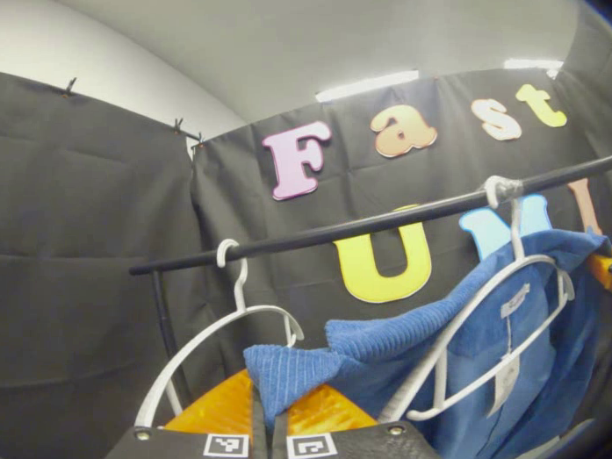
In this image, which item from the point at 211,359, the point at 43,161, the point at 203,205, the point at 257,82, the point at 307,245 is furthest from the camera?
the point at 257,82

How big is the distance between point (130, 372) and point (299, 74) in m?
2.600

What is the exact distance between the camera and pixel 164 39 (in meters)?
1.372

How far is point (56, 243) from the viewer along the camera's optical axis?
0.535 metres

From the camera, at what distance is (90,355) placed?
0.520 metres

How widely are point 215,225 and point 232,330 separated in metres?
0.451

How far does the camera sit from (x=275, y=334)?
87.7cm

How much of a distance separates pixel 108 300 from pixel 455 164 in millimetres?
1172

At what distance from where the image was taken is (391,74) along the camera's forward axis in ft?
7.301

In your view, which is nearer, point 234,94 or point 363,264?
point 363,264

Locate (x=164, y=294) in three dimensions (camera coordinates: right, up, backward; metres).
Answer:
(-0.199, -0.109, -0.356)

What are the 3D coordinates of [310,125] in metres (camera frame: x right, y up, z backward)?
(0.029, 0.465, -1.039)

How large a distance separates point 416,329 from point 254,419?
0.093 metres

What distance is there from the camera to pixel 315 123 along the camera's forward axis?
1.038 meters

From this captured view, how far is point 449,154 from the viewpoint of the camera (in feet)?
2.712

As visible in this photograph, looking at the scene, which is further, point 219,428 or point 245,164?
point 245,164

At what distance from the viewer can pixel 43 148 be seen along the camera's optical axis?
53.5 centimetres

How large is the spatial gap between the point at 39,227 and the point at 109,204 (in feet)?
0.878

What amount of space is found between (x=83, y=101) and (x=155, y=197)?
0.546 meters

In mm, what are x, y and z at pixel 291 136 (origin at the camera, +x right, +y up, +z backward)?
(-46, 415, -1049)

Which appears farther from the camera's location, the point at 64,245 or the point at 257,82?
the point at 257,82

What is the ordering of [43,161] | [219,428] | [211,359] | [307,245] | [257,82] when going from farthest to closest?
[257,82]
[211,359]
[43,161]
[307,245]
[219,428]

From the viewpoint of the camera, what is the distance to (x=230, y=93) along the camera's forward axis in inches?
87.55
